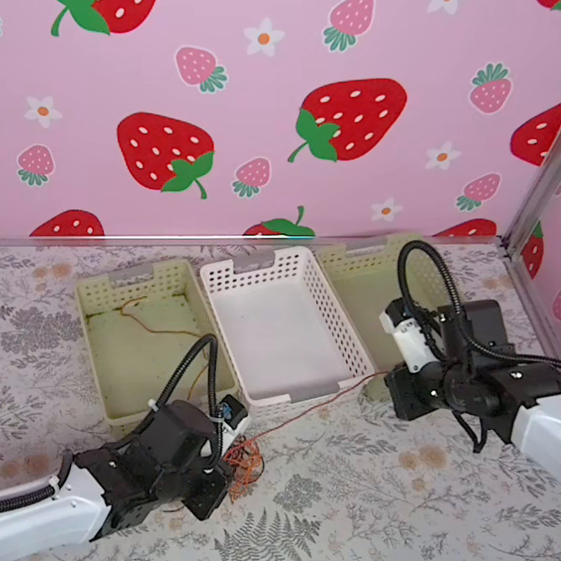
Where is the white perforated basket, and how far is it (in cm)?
(280, 336), 106.6 cm
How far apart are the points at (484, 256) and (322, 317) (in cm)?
39.7
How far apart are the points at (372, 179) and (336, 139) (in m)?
0.129
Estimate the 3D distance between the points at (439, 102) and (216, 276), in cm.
48.6
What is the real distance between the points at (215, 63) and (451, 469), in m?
0.739
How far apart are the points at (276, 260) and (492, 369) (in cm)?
51.5
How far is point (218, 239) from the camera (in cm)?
125.1
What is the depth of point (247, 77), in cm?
100.9
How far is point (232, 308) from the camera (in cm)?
112.4
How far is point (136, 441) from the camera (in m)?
0.672
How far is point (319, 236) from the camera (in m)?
1.286
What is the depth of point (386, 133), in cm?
109.0
